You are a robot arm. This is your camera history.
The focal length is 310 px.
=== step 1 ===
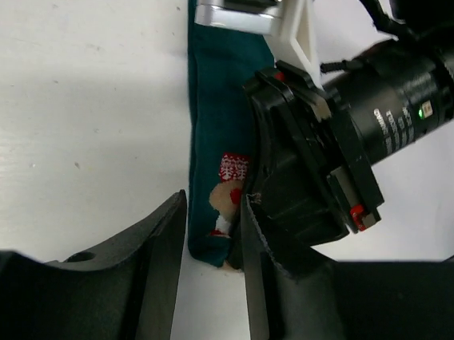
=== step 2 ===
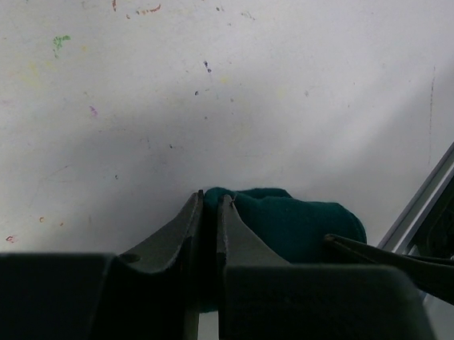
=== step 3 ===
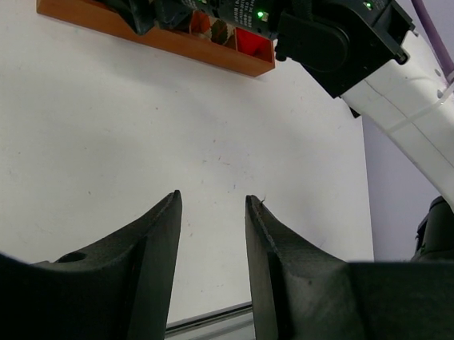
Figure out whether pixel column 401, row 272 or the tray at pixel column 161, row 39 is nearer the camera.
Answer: Pixel column 401, row 272
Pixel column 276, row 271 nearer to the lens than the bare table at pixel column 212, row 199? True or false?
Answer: True
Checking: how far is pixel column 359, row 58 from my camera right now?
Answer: 0.222 m
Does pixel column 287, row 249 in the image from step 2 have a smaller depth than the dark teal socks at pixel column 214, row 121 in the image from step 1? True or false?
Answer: True
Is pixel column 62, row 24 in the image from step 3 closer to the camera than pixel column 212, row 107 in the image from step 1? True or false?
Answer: False
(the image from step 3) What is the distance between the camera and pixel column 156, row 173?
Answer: 0.410 m
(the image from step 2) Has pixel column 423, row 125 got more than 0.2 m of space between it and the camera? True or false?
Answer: True
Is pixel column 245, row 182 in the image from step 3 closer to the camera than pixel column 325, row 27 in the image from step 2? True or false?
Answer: False
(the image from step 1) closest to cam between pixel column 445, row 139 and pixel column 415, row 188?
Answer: Pixel column 415, row 188
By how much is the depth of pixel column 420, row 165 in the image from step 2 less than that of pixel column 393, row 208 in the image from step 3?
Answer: 0.497 m
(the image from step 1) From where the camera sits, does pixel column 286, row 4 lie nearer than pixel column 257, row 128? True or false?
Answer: True
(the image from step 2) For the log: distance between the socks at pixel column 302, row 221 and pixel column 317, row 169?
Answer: 0.067 m
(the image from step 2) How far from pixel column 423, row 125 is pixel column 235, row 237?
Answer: 0.276 m
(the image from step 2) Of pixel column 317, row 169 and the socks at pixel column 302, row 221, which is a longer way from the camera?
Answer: Pixel column 317, row 169
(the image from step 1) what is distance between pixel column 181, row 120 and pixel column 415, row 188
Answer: 0.337 m
